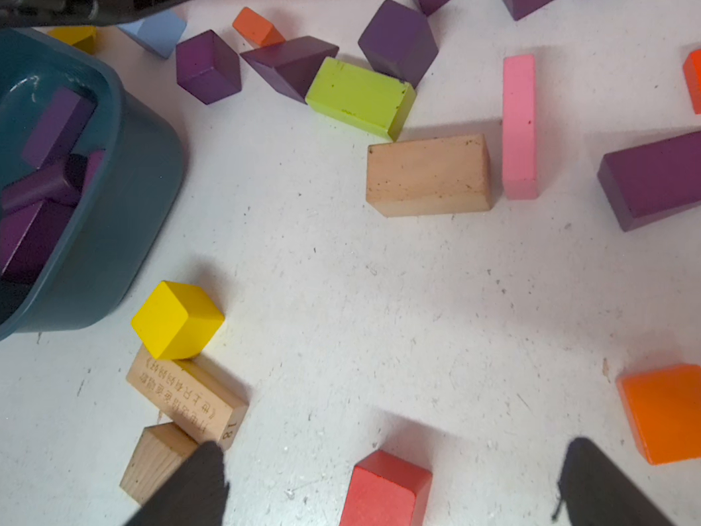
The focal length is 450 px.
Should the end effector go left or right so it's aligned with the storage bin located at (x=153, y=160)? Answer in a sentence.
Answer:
To center on the storage bin located at (x=153, y=160), the arm must translate left.
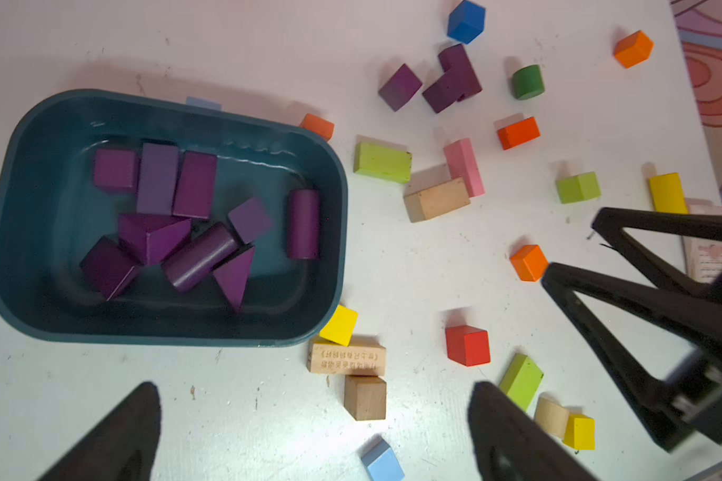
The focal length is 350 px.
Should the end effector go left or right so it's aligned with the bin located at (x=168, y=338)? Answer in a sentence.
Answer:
To center on the bin located at (x=168, y=338), the arm must translate left.
